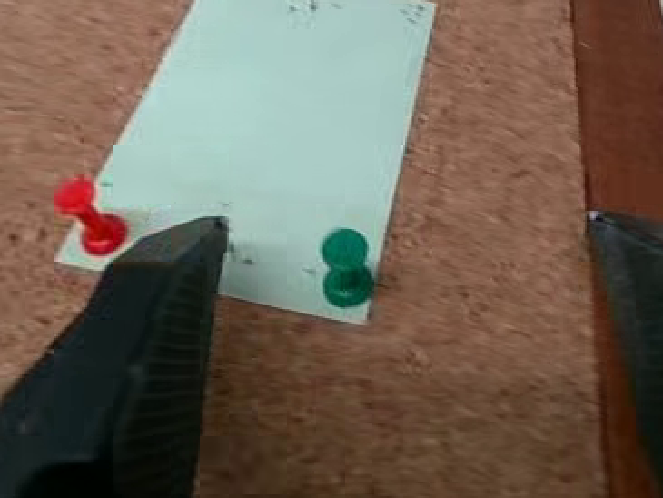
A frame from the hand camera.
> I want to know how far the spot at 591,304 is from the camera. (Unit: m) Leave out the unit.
0.108
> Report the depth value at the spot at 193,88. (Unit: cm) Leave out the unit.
13.3
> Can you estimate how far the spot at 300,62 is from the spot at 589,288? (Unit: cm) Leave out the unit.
6.7
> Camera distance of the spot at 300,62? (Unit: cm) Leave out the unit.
13.6
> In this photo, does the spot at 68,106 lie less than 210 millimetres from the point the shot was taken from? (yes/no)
Yes.
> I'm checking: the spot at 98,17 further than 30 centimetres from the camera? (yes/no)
No.
